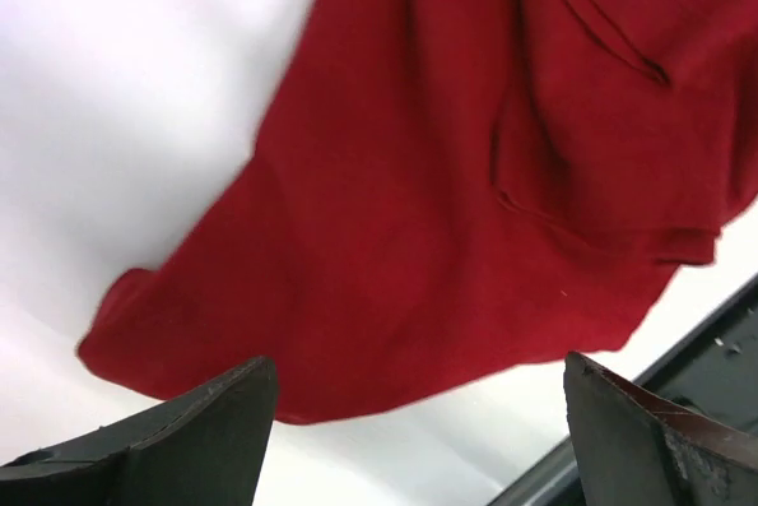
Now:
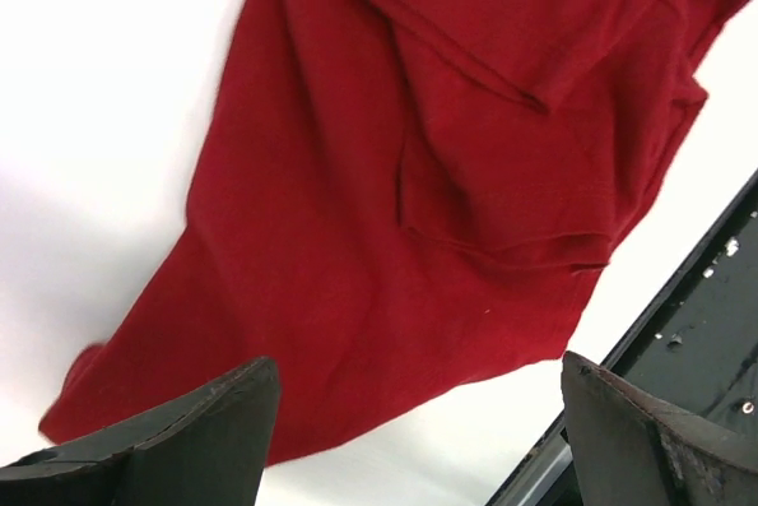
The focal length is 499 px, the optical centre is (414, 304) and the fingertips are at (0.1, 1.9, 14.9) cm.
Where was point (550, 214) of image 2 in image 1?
[660, 202]
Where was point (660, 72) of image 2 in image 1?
out of view
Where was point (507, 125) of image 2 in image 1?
[624, 95]
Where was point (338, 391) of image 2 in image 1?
[397, 356]
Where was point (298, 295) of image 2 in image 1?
[370, 247]
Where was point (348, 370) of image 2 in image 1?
[411, 334]
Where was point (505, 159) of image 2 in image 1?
[618, 133]
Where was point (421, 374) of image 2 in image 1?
[483, 348]
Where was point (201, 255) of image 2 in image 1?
[268, 188]
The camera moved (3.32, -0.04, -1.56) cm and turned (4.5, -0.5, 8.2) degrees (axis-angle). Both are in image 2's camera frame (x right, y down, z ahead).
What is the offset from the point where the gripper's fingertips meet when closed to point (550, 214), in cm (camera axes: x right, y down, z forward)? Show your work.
Same point in image 1: (660, 202)
Lens distortion: small
With the camera's turn undone = (660, 202) rotated by (-4.5, 0.5, -8.2) degrees = (647, 208)
Parallax in x = 647 - 550 = 97 px
Pixels from centre = 647 - 414 = 233 px
Depth = (focal length × move right - pixels from centre × move ahead) / parallax = (499 × 3.32 - 233 × (-1.56)) / 97 = (1656.68 - (-363.48)) / 97 = 2020.16 / 97 = 20.8 cm
Right of the camera = (x - centre x) × depth / focal length = (550 - 414) × 20.8 / 499 = 5.7 cm
Down from the camera = (y - centre y) × depth / focal length = (214 - 304) × 20.8 / 499 = -3.8 cm
From the fingertips = (right, down, depth) - fingertips = (5.7, -3.8, 20.8) - (0.1, 1.9, 14.9) = (5.6, -5.7, 5.9) cm
Between the fingers? no
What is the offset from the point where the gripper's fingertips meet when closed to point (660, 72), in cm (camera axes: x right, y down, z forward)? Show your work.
Same point in image 1: out of view, so can't triangulate
Depth by eye ≈ 21.7 cm
Right of the camera ≈ 10.9 cm
Down from the camera ≈ -10.2 cm
From the fingertips = (right, down, depth) - fingertips = (10.9, -10.2, 21.7) - (0.1, 1.9, 14.9) = (10.8, -12.1, 6.8) cm
Between the fingers? no
